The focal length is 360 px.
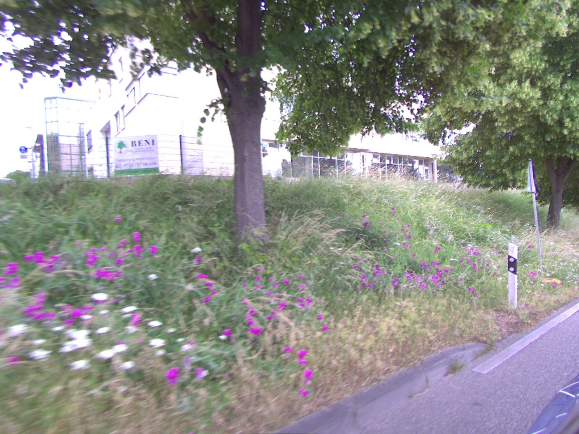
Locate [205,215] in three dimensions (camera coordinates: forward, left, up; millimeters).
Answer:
(6367, 1507, 37)

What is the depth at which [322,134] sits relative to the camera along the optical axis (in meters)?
8.21

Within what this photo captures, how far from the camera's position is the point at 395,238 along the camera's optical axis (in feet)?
26.3

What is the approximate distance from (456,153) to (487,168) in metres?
1.36

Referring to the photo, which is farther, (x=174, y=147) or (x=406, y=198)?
(x=174, y=147)

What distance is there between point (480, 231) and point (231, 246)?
7556 mm

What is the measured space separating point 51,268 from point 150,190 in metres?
4.18

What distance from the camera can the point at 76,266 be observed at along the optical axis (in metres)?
3.55

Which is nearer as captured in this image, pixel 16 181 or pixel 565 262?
pixel 16 181

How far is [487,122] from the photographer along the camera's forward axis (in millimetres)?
14399

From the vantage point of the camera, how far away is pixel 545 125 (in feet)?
39.8

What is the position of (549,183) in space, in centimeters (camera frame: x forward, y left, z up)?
(1831, -1308, 163)

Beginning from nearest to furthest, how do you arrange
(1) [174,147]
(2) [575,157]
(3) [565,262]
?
(3) [565,262] → (2) [575,157] → (1) [174,147]

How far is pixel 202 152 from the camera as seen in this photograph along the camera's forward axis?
7291 mm

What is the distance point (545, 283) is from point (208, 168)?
7607 millimetres

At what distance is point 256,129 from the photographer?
529cm

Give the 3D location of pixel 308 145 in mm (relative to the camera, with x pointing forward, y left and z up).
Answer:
(9625, -521, 1852)

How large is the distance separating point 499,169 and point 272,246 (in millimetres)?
11501

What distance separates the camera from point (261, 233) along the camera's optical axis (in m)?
5.33

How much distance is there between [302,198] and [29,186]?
17.2 feet

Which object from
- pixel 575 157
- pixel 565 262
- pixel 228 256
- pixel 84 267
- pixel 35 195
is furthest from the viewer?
pixel 575 157

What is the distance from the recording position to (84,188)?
19.8ft

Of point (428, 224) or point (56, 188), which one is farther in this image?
point (428, 224)
